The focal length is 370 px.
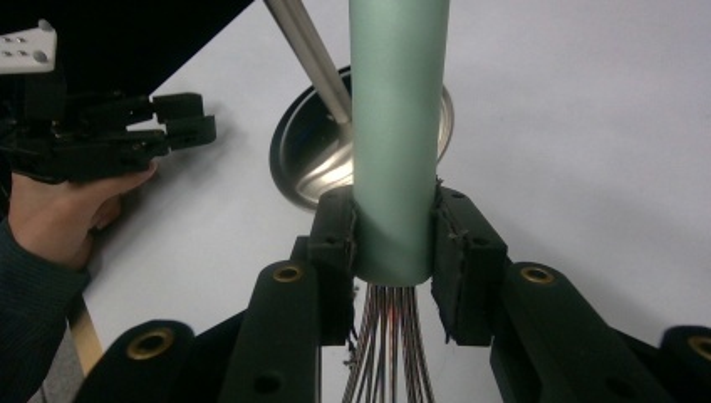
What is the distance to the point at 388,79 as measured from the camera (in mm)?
84

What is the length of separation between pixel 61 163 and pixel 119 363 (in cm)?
26.2

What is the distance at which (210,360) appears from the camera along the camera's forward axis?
0.205ft

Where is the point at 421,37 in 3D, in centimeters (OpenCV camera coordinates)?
(1.5, -3.6, 8.1)

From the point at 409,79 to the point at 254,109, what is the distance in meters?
0.286

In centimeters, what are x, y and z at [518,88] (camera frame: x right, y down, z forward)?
(11.3, -7.8, 25.0)

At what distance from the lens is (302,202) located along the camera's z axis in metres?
0.264

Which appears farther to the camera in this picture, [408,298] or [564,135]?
[564,135]

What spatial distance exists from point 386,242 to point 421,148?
25 mm

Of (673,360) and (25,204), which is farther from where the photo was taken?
(25,204)

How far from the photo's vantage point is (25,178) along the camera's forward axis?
268 millimetres

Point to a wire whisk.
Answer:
[398,135]

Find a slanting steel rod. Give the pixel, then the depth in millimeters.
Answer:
(309,52), 216 millimeters

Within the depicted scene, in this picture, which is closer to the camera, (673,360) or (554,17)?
(673,360)

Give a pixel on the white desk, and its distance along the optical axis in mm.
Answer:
[587, 126], 220 mm

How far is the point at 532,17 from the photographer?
27.7 centimetres

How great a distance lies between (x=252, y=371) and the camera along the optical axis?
50mm

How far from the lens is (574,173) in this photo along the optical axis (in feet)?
0.687

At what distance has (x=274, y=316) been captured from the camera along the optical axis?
0.199 feet

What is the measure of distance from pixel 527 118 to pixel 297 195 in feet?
0.543
